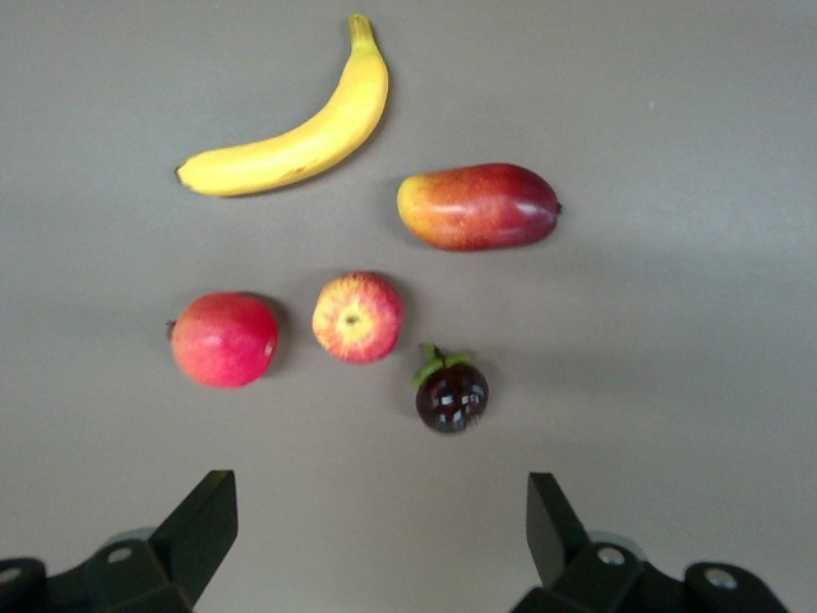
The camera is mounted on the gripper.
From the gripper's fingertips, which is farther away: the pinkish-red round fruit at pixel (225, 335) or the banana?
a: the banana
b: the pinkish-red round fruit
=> a
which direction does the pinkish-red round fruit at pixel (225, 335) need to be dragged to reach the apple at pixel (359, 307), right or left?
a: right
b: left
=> a
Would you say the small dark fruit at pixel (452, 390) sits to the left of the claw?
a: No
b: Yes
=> a
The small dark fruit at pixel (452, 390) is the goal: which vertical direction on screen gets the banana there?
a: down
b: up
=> a
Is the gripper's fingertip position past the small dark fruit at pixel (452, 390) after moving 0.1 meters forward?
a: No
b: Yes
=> a
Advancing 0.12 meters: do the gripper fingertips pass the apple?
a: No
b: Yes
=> a
